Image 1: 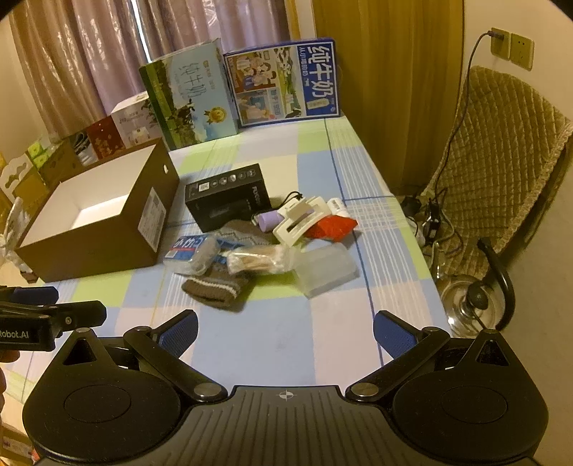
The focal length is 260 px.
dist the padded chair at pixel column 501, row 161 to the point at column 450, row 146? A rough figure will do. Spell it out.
twenty-five centimetres

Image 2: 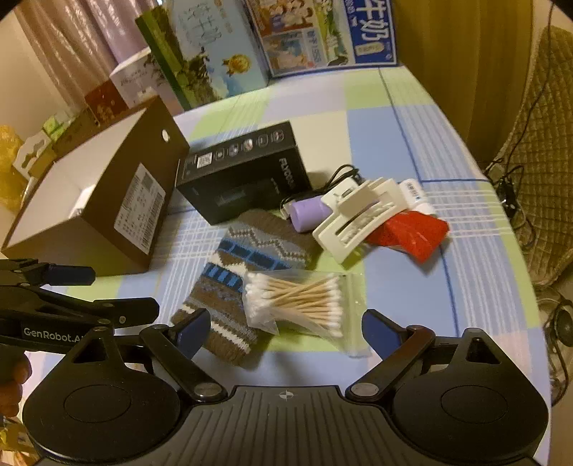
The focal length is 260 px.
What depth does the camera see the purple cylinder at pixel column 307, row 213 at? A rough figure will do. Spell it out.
twenty-four centimetres

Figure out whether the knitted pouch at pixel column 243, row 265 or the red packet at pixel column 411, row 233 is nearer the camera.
the red packet

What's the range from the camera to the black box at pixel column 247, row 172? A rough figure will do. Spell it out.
twenty-five centimetres

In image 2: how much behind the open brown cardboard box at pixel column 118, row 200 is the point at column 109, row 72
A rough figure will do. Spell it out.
eighty-four centimetres

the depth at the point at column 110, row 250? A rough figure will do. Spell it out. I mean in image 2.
twenty-six centimetres

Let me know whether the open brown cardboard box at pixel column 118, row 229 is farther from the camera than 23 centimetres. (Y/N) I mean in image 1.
Y

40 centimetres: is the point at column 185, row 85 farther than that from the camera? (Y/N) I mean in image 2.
Y

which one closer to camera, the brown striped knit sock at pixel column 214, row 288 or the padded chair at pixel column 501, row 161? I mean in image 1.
the brown striped knit sock

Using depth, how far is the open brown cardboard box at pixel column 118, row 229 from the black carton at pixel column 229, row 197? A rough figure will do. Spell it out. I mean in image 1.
eighteen centimetres

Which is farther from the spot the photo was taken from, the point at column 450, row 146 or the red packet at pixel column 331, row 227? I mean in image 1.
the point at column 450, row 146

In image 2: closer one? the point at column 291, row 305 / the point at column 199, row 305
the point at column 291, row 305

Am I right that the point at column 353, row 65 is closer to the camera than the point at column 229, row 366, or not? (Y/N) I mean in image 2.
N

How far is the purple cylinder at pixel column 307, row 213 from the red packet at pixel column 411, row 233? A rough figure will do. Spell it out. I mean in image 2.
nine centimetres

